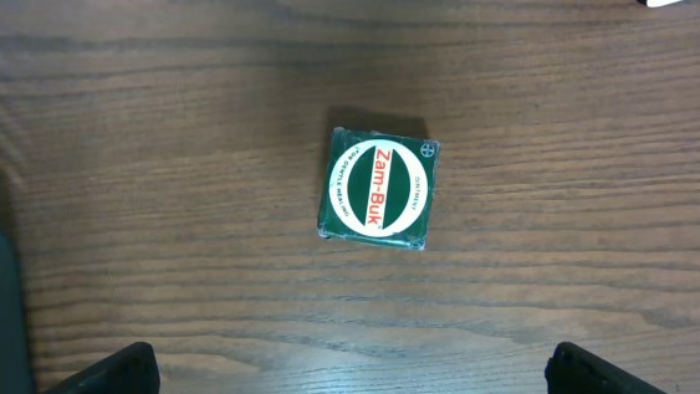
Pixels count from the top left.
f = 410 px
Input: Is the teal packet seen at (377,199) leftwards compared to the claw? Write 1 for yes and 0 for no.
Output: 0
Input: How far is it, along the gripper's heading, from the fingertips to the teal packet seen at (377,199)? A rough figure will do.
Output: 14 cm
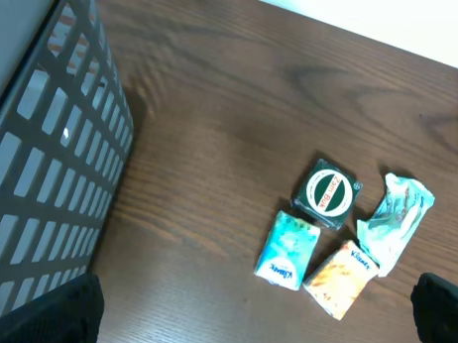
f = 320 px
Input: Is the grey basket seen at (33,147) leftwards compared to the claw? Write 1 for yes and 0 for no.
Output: 1
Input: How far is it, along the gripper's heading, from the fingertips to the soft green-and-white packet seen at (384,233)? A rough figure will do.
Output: 23 cm
